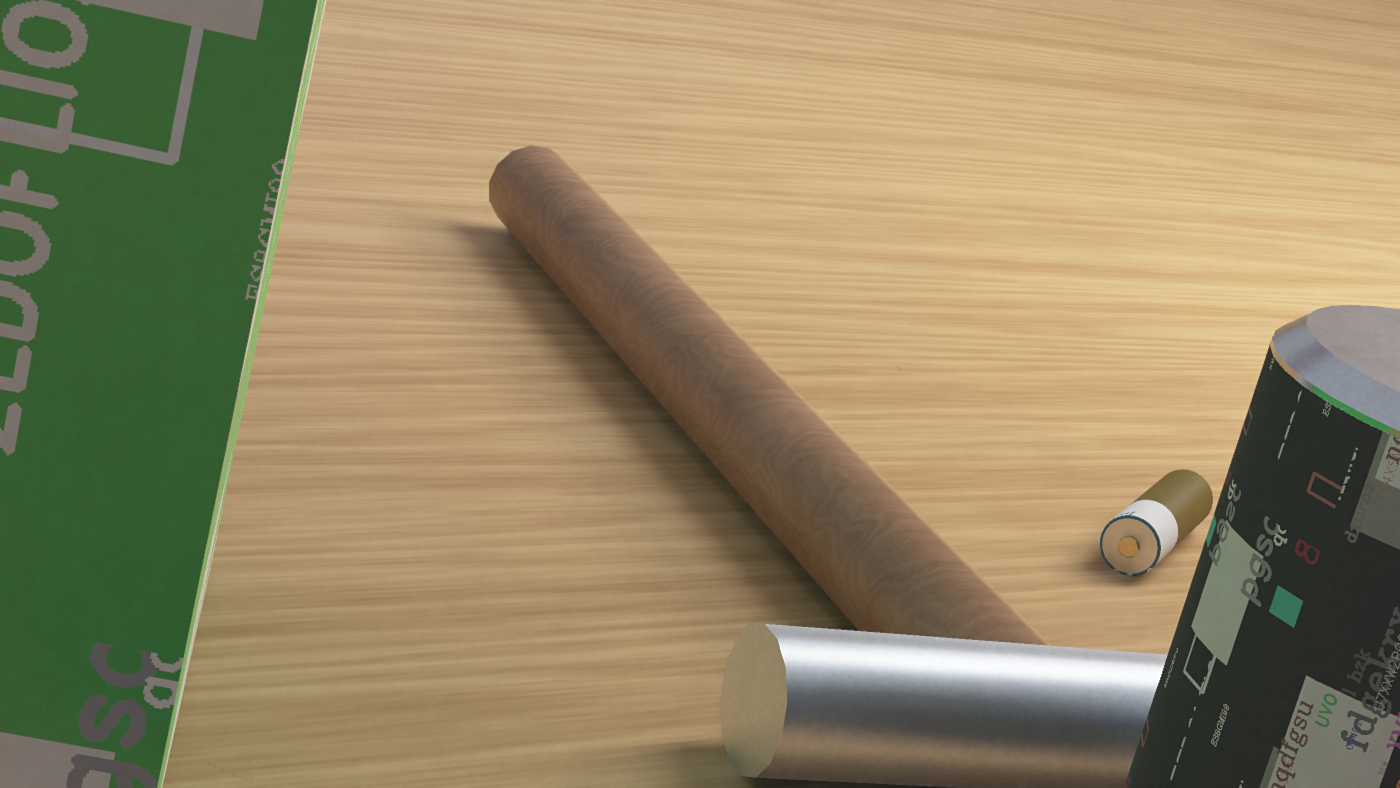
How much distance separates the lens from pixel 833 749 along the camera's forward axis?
1.495 feet

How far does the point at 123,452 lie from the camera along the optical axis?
1.011 ft

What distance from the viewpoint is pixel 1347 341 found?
15.63 inches

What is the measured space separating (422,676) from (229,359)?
0.173 metres

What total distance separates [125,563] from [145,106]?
55mm

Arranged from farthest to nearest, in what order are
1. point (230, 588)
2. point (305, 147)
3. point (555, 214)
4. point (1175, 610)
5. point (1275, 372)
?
point (305, 147)
point (555, 214)
point (1175, 610)
point (230, 588)
point (1275, 372)

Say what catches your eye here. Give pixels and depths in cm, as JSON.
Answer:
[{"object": "hammer", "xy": [847, 540], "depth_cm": 53.2}]

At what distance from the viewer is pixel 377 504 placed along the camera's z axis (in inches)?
21.26

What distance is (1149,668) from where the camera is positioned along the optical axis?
0.486 m

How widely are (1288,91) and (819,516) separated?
0.889 m

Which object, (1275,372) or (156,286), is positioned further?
(1275,372)

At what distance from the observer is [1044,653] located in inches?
18.89

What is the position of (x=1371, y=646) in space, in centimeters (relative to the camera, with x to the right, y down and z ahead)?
(9.5, 3.6, 37.8)

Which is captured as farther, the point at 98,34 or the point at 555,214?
the point at 555,214

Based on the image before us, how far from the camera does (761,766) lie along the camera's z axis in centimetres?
45.6

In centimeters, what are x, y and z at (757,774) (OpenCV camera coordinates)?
(1.0, 6.5, 45.7)

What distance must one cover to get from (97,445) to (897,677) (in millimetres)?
190

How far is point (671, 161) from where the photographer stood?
886 millimetres
